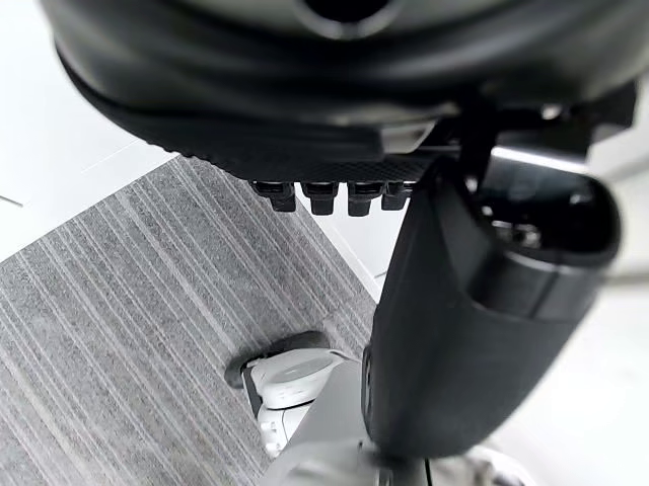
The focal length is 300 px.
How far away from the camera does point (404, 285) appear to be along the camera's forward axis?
0.201 feet

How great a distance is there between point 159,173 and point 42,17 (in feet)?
1.002

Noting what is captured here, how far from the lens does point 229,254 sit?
0.574m

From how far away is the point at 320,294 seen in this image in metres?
0.589

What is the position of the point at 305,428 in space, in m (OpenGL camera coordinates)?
(-0.015, -0.076, -0.136)

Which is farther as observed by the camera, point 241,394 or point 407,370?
point 241,394

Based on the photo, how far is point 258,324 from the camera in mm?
567

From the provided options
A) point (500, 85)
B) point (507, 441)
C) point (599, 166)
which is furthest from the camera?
point (507, 441)

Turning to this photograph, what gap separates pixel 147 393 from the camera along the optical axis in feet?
1.733

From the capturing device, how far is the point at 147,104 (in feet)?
0.158

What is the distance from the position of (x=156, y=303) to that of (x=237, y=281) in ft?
0.473

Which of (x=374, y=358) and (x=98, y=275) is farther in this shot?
(x=98, y=275)

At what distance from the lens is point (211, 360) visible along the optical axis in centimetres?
54.9

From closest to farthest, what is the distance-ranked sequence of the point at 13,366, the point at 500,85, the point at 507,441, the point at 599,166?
the point at 500,85 → the point at 599,166 → the point at 507,441 → the point at 13,366

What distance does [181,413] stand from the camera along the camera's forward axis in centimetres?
53.2

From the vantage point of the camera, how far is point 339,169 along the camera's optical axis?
6.8 centimetres

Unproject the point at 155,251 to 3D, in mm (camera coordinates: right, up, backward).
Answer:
(-337, 14, -556)

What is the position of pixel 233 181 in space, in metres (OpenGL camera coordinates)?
(-0.206, 0.151, -0.590)

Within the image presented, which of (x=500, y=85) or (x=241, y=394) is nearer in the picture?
(x=500, y=85)

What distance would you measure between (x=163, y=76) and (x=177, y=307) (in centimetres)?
58.4

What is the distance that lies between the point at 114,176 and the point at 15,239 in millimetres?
191

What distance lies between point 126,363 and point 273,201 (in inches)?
21.92

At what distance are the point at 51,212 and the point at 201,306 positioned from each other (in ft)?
0.949
